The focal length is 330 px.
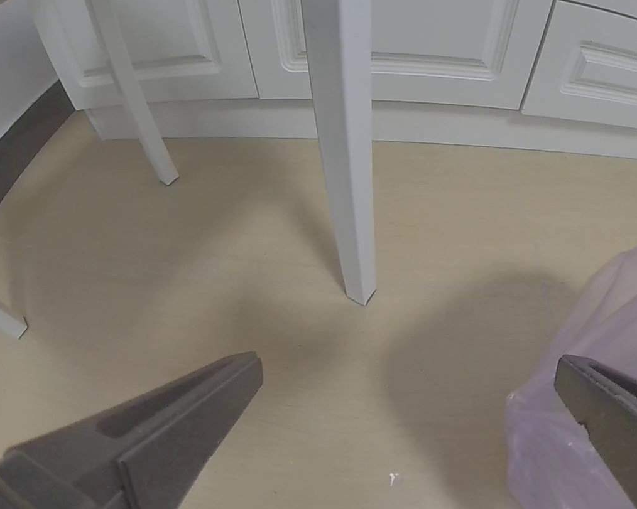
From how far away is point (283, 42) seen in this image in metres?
0.39

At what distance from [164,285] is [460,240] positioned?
0.39m

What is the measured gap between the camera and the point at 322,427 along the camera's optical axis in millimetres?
307

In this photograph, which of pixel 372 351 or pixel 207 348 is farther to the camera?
pixel 207 348

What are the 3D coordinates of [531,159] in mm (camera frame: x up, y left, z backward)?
(155, -351, -449)

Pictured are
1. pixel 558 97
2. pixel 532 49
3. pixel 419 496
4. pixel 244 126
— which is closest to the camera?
pixel 419 496

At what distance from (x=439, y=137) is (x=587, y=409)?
1.615 feet

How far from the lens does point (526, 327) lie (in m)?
0.32

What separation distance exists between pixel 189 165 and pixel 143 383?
344 millimetres

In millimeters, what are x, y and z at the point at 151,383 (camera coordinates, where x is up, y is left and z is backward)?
(-145, 190, -354)

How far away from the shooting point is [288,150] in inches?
20.80

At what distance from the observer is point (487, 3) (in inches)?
10.94

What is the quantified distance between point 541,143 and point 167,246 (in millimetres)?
607

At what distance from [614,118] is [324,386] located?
0.58 m

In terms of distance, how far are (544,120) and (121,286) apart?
668 millimetres

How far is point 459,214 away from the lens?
1.361 feet

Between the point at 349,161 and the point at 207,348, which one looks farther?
the point at 207,348

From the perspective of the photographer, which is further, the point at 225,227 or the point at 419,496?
the point at 225,227

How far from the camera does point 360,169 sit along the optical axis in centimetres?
20.5

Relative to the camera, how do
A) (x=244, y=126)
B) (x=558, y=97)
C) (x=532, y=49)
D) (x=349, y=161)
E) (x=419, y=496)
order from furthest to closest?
(x=244, y=126), (x=558, y=97), (x=532, y=49), (x=419, y=496), (x=349, y=161)

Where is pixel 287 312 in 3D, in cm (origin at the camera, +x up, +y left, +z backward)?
(-6.5, 3.6, -37.8)

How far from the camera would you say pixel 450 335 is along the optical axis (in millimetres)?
332

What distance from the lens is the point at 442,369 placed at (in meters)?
0.32
